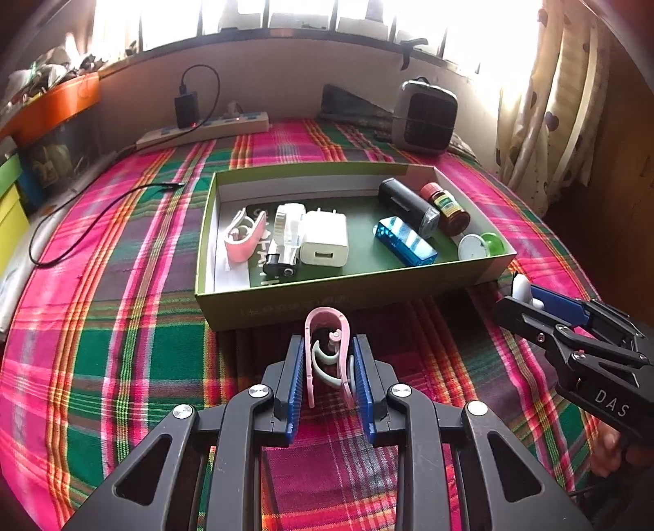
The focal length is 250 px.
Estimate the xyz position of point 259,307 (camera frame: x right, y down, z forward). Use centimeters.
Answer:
(-3.5, 1.6, 12.9)

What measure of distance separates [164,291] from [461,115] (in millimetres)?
747

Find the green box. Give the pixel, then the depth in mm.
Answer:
(343,294), 139 mm

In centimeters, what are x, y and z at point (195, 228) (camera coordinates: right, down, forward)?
(-11.5, -4.4, 19.9)

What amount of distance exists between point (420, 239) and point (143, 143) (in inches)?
18.60

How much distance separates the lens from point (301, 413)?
11.6 centimetres

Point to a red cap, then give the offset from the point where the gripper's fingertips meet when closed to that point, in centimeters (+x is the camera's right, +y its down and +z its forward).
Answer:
[431, 190], offset (10.7, -12.3, 10.0)

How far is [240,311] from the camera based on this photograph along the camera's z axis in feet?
0.418

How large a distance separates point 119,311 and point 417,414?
0.634 feet

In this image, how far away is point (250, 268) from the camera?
172 millimetres

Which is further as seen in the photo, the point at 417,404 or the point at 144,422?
the point at 144,422

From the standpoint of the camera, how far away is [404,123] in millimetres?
347

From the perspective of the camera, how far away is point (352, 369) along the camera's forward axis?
105 millimetres

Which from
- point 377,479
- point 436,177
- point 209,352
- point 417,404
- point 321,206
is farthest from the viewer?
point 436,177

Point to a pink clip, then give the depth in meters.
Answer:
(327, 347), 0.119 meters

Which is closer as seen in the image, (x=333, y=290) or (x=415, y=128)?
(x=333, y=290)

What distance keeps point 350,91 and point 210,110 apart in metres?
0.303

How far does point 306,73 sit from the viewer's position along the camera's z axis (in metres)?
0.396

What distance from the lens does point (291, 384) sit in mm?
81

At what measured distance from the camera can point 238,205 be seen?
0.728 ft
